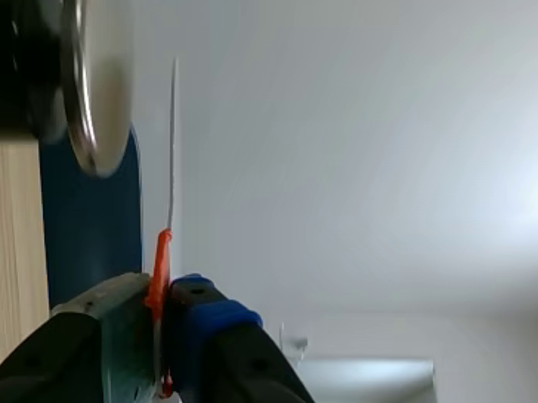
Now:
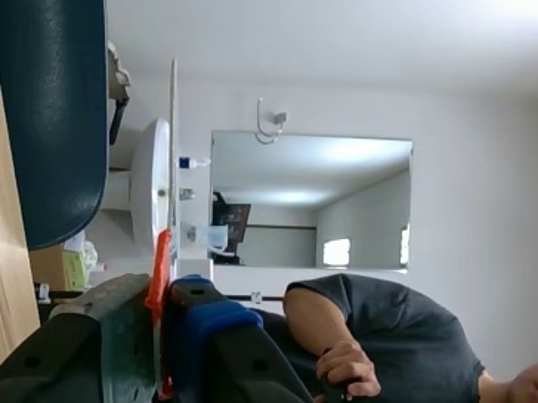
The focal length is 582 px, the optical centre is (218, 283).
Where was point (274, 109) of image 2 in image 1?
[295, 335]
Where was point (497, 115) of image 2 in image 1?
[513, 333]
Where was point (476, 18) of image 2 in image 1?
[476, 250]
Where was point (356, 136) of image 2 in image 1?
[378, 357]
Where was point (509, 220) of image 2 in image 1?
out of view
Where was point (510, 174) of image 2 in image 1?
[537, 389]
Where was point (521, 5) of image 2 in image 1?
[514, 238]
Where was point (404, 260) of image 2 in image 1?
out of view
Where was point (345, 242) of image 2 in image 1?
out of view
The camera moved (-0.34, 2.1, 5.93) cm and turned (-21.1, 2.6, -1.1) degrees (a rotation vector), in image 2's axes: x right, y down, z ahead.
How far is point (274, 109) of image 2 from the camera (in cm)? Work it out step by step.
Match in image 1: (295, 335)
Lens distortion: small
Without the rotation = (295, 335) rotated by (21.1, -2.6, 1.1) degrees = (271, 118)
Shift in y = 118 - 109 = 9 px, too small to triangulate
Estimated depth ≈ 269.2 cm
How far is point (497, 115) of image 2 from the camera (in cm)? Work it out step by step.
Match in image 1: (513, 333)
Lens distortion: small
Without the rotation = (513, 333) rotated by (21.1, -2.6, 1.1) degrees = (491, 121)
Shift in x = 491 - 497 = -6 px, too small to triangulate
Estimated depth ≈ 265.8 cm
